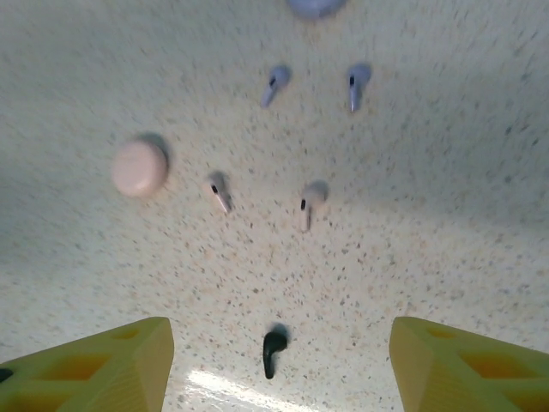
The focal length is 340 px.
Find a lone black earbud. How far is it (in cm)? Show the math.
Position in the image: (273, 350)
Edge pixels: (272, 378), (276, 331)
Size in pixels = sqrt((276 - 272)**2 + (378 - 331)**2) = 47 px
True size ~ 3.2 cm
Depth = focal length * true size / size in pixels = 340 * 3.2 / 47 = 23.1 cm
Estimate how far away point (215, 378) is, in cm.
24.7
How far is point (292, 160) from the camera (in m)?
0.252
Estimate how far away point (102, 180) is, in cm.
30.6
